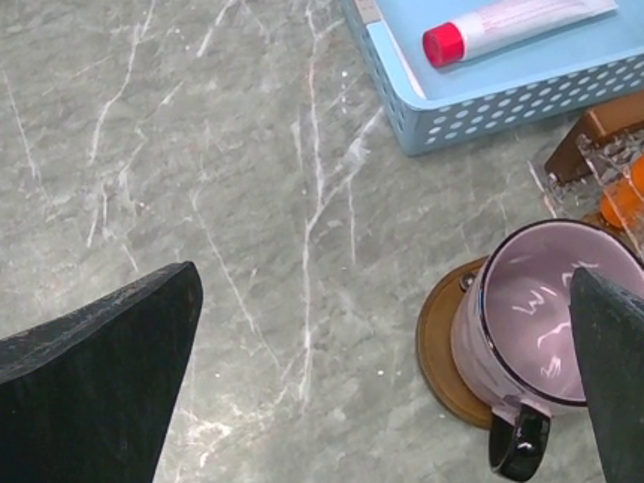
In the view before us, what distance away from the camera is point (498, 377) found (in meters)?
0.294

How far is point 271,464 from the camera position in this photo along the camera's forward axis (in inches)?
14.79

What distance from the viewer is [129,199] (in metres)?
0.425

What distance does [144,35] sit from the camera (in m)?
0.465

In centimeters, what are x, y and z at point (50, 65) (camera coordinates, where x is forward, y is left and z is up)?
(45.6, 18.2, 12.0)

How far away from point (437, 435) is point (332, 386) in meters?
0.068

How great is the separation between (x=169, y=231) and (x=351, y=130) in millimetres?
137

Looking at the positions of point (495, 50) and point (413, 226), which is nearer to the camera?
point (413, 226)

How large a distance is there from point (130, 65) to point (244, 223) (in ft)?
0.465

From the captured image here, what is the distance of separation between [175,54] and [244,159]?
9.5 cm

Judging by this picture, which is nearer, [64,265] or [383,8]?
[64,265]

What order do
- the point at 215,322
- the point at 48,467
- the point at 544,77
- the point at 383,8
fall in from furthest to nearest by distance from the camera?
1. the point at 383,8
2. the point at 215,322
3. the point at 544,77
4. the point at 48,467

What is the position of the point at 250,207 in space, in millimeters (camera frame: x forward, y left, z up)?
(425, 45, 23)

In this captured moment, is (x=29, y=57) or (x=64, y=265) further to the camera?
(x=29, y=57)

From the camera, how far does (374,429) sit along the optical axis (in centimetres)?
38.1

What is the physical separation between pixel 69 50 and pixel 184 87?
83 millimetres

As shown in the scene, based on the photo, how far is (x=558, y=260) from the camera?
1.083 feet

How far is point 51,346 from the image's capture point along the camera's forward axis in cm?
10.0

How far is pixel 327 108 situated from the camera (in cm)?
44.9

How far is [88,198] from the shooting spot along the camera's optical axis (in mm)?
425

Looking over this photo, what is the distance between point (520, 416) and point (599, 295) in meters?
0.180

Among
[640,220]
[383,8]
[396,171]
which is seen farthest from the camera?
[383,8]

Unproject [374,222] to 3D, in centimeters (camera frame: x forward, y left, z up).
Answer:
(42.3, -3.5, 1.3)
